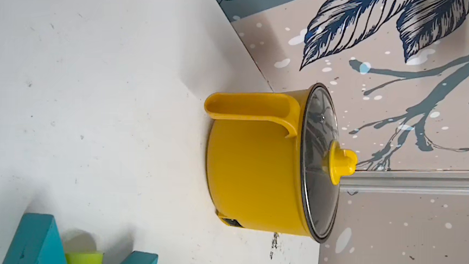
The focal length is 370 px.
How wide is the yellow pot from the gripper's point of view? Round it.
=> 17 centimeters.
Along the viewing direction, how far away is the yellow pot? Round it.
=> 37 centimeters.
